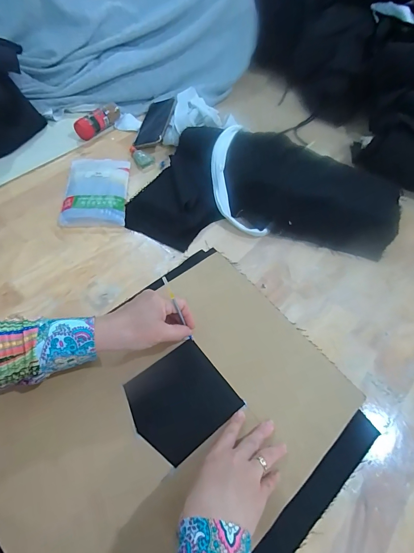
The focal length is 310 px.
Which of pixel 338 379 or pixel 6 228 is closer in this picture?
pixel 338 379

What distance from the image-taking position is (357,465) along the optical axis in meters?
0.368

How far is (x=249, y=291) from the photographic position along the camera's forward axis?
495 mm

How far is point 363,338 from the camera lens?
460 mm

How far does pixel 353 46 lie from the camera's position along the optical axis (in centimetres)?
71.2

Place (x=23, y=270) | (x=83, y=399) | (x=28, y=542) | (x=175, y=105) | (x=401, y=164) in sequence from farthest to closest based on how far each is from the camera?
(x=175, y=105) → (x=401, y=164) → (x=23, y=270) → (x=83, y=399) → (x=28, y=542)

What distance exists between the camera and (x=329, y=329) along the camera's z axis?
0.465 meters

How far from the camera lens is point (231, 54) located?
0.802 m

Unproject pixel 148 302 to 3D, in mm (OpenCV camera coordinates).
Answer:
(-71, 31, 373)

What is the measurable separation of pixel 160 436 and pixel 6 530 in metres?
0.174

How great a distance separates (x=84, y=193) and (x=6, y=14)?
0.528 metres

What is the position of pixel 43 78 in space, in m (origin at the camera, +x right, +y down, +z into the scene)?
(-0.384, -0.465, 0.727)

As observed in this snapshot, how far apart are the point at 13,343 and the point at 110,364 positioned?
4.86 inches

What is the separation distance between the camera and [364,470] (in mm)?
367

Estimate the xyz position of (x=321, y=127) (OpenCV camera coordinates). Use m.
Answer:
(0.285, -0.369, 0.770)

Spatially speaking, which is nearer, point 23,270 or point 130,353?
point 130,353

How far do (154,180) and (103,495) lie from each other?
1.664 feet

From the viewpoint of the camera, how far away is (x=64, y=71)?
71.3 centimetres

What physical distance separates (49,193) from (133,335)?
0.394 meters

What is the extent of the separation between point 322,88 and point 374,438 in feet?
2.592

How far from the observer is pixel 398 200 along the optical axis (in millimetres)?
571

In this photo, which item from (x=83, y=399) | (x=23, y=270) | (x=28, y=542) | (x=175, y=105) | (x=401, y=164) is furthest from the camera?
(x=175, y=105)
